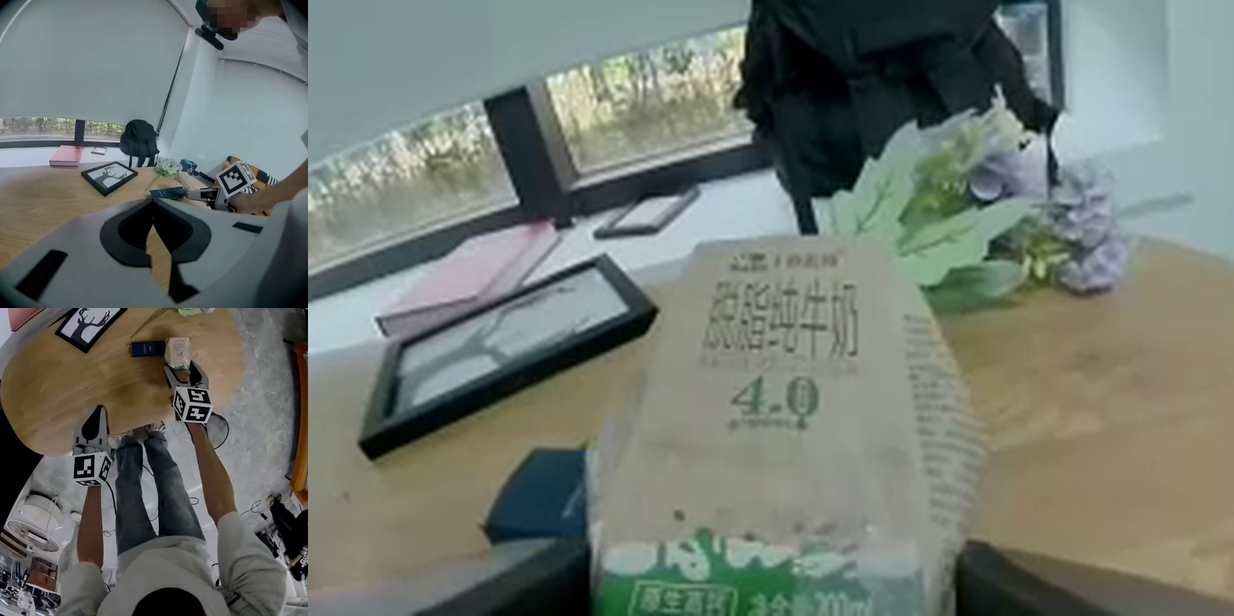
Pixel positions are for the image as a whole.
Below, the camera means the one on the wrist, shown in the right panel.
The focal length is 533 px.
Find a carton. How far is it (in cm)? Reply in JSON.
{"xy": [784, 448], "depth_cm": 7.6}
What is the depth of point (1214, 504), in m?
0.14
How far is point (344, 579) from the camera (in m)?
0.19
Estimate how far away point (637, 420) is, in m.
0.08
